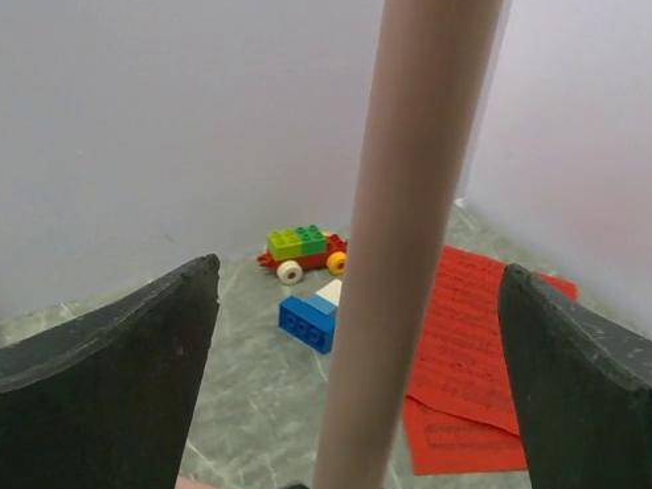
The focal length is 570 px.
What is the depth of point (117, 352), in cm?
9.3
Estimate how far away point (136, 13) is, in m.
0.521
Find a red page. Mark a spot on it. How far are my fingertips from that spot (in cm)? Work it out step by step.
Where the fingertips would meet: pixel (357, 273), depth ≈ 14.9 cm
Red page: pixel (458, 446), depth ≈ 51.1 cm
Forward = object depth − fingertip depth = 51.1 − 14.9 = 36.2 cm
Right of the fingertips ≈ 7.6 cm
Down from the fingertips ≈ 19.8 cm
Straight-line distance = √(forward² + right² + down²) = √(36.2² + 7.6² + 19.8²) = 42.0 cm
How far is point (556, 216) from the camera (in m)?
0.820
